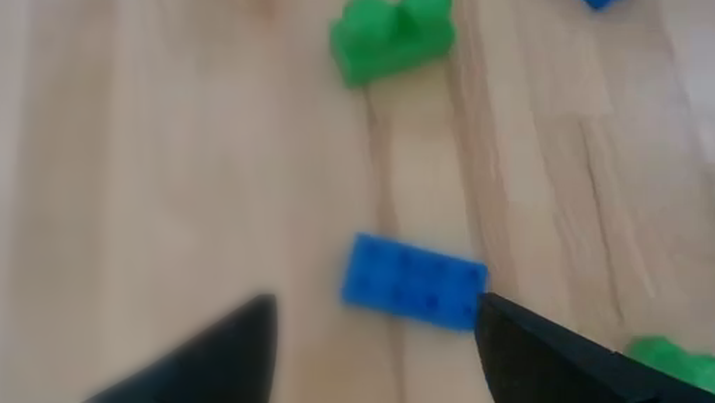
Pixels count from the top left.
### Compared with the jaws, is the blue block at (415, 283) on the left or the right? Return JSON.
{"answer": "right"}

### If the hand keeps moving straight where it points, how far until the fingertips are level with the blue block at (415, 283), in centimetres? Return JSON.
{"answer_cm": 9.5}

